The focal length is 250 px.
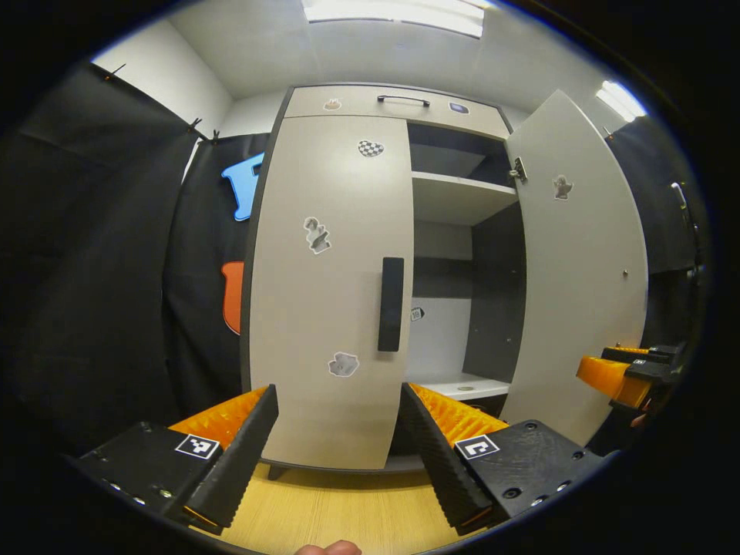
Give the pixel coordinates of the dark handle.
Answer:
[391,305]

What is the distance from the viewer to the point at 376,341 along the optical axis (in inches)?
14.07

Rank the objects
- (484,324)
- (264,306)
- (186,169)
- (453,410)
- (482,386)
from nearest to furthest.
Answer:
1. (453,410)
2. (264,306)
3. (482,386)
4. (484,324)
5. (186,169)

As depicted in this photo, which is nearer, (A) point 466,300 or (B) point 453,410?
(B) point 453,410

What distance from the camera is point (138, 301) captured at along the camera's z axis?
0.532 metres

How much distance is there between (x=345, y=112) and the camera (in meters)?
0.390

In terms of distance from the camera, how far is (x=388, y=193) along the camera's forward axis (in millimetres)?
375

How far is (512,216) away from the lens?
452 mm

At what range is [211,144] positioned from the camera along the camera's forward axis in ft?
2.642

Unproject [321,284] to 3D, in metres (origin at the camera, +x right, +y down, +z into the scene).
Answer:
(-0.072, 0.012, 0.358)

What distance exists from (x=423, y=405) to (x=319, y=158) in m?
0.421

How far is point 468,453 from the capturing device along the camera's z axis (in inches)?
2.40

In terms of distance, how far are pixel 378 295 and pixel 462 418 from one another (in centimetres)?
27.3

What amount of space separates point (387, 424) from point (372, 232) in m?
0.361

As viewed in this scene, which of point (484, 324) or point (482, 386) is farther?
point (484, 324)

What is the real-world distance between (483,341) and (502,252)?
0.262 meters

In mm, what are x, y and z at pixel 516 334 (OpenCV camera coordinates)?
(305, 129, 431)

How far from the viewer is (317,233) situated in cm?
36.3
